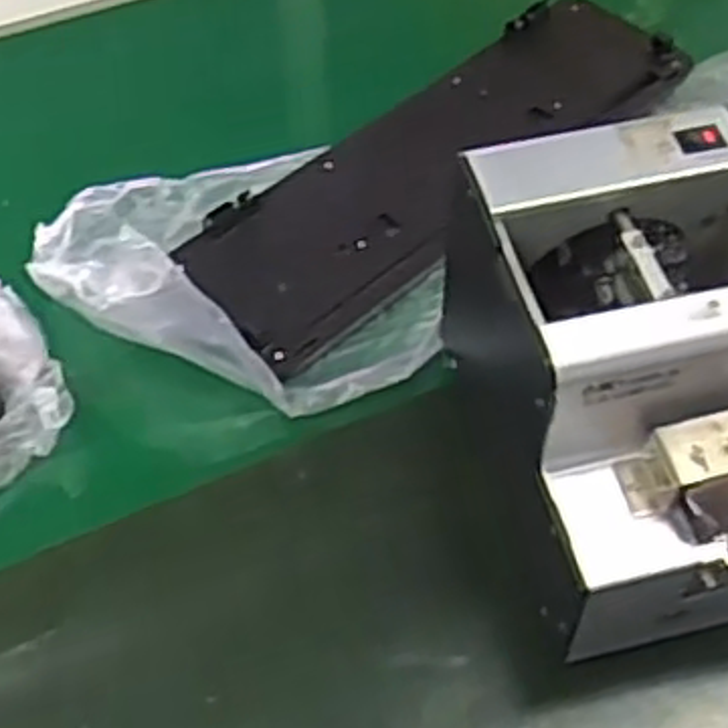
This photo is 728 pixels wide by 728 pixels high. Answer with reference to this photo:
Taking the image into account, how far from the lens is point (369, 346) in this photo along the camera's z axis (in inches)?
24.07

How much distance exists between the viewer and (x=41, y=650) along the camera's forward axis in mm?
507

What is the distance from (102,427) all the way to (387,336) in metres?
0.171

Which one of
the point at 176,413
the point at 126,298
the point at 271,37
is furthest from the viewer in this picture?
the point at 271,37

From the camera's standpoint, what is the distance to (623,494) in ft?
1.544

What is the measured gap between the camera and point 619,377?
0.440 m

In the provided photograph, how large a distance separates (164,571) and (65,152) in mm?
1031

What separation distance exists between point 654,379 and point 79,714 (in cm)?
27.5

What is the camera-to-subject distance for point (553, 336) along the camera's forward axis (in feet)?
1.429

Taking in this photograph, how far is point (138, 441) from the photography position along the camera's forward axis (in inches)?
25.27

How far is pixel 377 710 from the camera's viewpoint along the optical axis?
1.638 feet

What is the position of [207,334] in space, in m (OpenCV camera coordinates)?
(-0.078, -0.015, 0.569)

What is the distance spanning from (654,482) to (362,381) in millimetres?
172

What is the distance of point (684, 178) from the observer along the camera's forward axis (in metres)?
0.491

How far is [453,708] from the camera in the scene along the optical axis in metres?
0.504

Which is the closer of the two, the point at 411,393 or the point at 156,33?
the point at 411,393

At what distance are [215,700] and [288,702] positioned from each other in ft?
0.102

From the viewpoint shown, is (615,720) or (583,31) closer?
(615,720)

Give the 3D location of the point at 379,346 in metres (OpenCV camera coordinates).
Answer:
(0.008, -0.009, 0.610)

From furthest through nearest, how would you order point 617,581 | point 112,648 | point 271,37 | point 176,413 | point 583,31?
point 271,37
point 583,31
point 176,413
point 112,648
point 617,581

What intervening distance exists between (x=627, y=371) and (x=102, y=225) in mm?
299

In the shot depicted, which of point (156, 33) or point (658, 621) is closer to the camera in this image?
point (658, 621)

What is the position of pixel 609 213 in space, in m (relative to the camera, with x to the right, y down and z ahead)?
(0.106, -0.065, 0.493)
